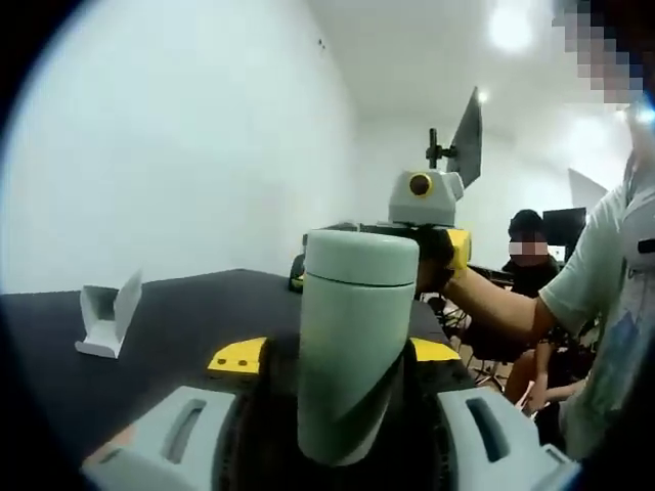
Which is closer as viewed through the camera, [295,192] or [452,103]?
[295,192]

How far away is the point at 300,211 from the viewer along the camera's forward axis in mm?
1217

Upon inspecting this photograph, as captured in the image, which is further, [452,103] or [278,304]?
[452,103]

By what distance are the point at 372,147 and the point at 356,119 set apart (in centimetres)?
37.9

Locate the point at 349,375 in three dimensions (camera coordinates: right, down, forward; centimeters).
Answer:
(0.9, 6.1, 8.9)

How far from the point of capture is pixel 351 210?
230.2 cm

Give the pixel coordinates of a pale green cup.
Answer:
(352,337)

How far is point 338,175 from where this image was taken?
5.728 feet

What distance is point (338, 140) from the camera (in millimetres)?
1658

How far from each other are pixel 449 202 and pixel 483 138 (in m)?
2.662

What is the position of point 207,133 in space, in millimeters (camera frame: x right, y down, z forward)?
(-384, -348, 522)

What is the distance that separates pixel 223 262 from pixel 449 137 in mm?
2493

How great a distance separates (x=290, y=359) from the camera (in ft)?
0.825

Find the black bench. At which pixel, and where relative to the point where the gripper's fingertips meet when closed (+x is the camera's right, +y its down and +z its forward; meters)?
[174, 316], offset (-0.264, 0.070, 0.158)

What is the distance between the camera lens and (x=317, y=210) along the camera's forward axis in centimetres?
145.9

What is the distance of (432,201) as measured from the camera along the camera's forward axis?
204 millimetres

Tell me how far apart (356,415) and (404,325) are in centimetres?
5.8

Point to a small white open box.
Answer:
[107,320]

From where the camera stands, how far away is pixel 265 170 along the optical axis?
33.60 inches

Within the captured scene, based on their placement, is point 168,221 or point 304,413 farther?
point 168,221
